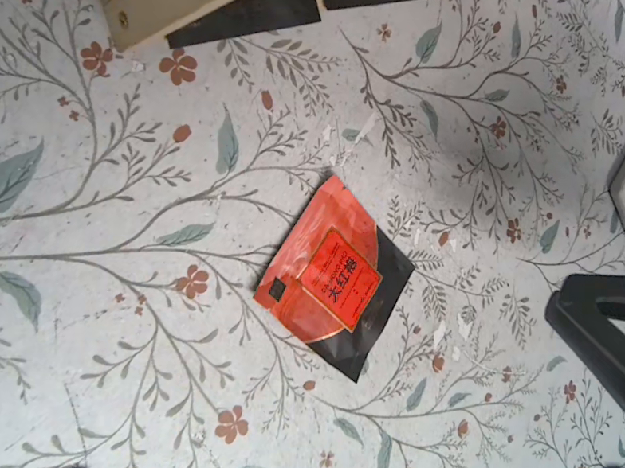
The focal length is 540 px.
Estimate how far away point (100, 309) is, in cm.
23.4
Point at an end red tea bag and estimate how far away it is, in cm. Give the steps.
Location: (332, 287)
Opposite edges: (301, 340), (375, 225)
Size in the image = √((375 - 301)² + (340 - 225)²) = 137 px
True size ≈ 7.6 cm
Distance from the camera = focal length × true size / size in the image = 540 × 7.6 / 137 = 30.0 cm
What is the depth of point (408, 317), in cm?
34.9
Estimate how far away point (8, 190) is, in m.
0.21
